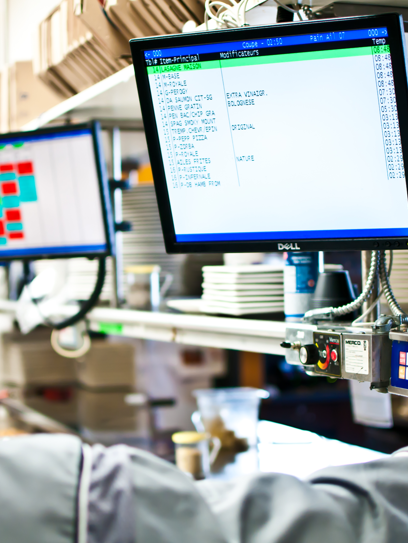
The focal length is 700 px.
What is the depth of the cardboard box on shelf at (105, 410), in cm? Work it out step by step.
Opposite edges: (77, 403), (142, 406)
Real span ≈ 26.3 cm
Span in pixels = √((142 − 77)² + (406 − 403)²) = 65 px
Depth = focal length × real span ÷ span in pixels = 700 × 26.3 ÷ 65 = 283.2 cm
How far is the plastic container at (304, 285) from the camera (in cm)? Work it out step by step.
Opposite edges: (299, 251), (299, 320)
Real span ≈ 14.6 cm
Span in pixels = 320 − 251 = 69 px
Depth = focal length × real span ÷ span in pixels = 700 × 14.6 ÷ 69 = 148.1 cm
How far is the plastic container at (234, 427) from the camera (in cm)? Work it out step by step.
Opposite edges: (230, 387), (230, 477)
Real span ≈ 29.2 cm
Span in pixels = 477 − 387 = 90 px
Depth = focal length × real span ÷ span in pixels = 700 × 29.2 ÷ 90 = 227.1 cm
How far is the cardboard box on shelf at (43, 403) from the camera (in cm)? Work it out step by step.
Opposite edges: (10, 396), (76, 394)
Real span ≈ 30.9 cm
Span in pixels = √((76 − 10)² + (396 − 394)²) = 66 px
Depth = focal length × real span ÷ span in pixels = 700 × 30.9 ÷ 66 = 327.7 cm
